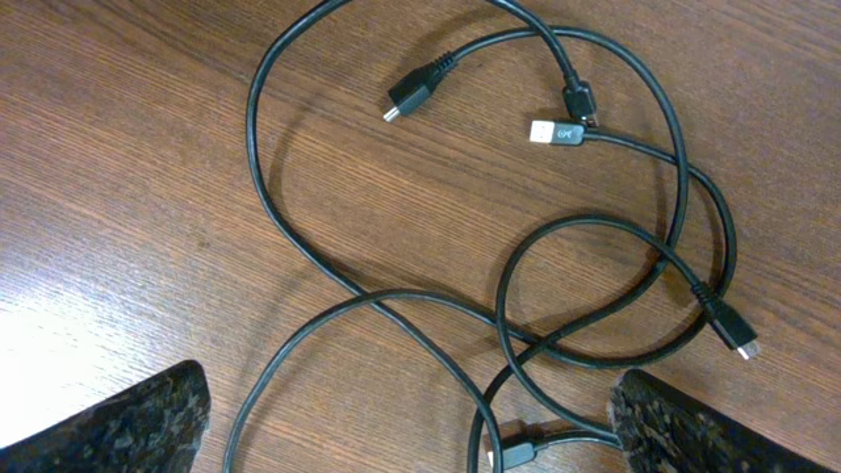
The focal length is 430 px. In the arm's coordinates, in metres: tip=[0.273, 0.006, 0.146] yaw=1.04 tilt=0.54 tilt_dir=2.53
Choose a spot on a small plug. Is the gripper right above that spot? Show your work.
Small plug: pixel (415, 86)
Spot straight below the gripper: (407, 317)
Offset right in the image ≈ 0.002 m
Offset up in the image ≈ 0.130 m
Image right, in the arm's axes = (cos(yaw), sin(yaw)) = (cos(1.04), sin(1.04)) = (0.506, 0.862)
Image up, in the arm's axes = (-sin(yaw), cos(yaw)) = (-0.862, 0.506)
Move = offset right * image right + offset up * image up = 0.002 * (0.506, 0.862) + 0.130 * (-0.862, 0.506) = (-0.111, 0.068) m
New position = tip + move = (0.273, 0.006) + (-0.111, 0.068) = (0.162, 0.074) m
Length of the move = sqrt((-0.111)^2 + 0.068^2) = 0.130 m
Lined up (within 0.02 m)? 0.130 >= 0.02, so no
